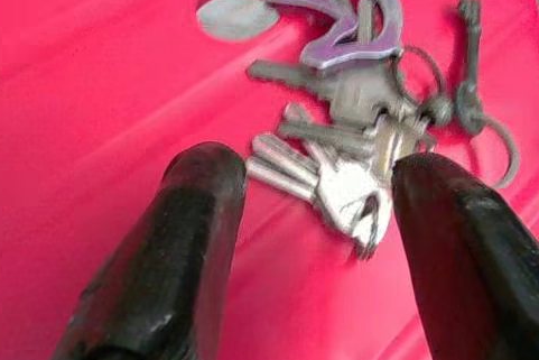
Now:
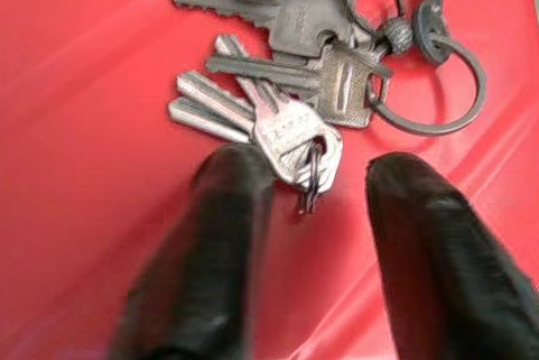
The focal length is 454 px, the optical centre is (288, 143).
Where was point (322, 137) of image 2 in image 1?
[375, 195]
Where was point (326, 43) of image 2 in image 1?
[379, 114]
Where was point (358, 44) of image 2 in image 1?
[405, 116]
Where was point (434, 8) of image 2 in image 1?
[470, 87]
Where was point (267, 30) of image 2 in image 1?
[328, 102]
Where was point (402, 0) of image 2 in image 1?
[443, 80]
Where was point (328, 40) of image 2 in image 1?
[381, 112]
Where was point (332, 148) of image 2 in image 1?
[384, 205]
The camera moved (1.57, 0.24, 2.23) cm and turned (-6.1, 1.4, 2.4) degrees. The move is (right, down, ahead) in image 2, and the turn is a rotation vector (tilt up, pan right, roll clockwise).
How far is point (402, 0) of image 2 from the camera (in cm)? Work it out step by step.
Match in image 1: (443, 80)
Lens distortion: small
Corrected for the turn = (443, 80) rotated by (6.1, -1.4, -2.4) degrees = (430, 24)
Parallax in x = 430 - 402 = 28 px
Pixels from centre = 430 - 288 = 142 px
Depth = (focal length * move right - pixels from centre * move ahead) / parallax = (454 * 1.57 - 142 * 2.23) / 28 = (712.78 - 316.66) / 28 = 396.12 / 28 = 14.1 cm
